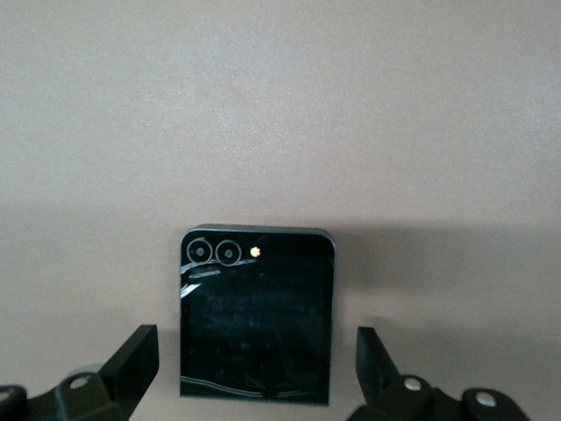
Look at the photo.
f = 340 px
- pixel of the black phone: x=256, y=314
